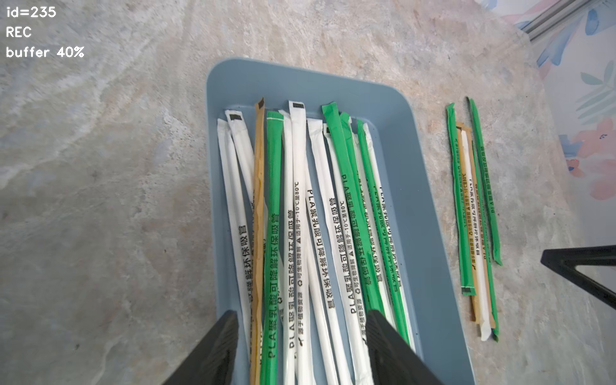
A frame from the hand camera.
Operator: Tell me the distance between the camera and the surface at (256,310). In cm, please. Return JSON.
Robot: {"value_cm": 14.0}
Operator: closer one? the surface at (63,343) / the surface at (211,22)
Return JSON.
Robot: {"value": "surface at (63,343)"}
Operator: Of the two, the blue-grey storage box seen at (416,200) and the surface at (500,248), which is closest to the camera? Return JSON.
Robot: {"value": "blue-grey storage box seen at (416,200)"}
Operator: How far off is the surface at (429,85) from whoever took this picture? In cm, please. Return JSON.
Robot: {"value_cm": 29.9}
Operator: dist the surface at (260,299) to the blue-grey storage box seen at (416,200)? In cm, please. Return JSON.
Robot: {"value_cm": 16.0}
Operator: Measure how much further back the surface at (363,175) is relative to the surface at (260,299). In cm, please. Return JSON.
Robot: {"value_cm": 6.4}
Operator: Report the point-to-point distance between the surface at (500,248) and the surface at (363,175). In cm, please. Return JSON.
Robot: {"value_cm": 22.1}
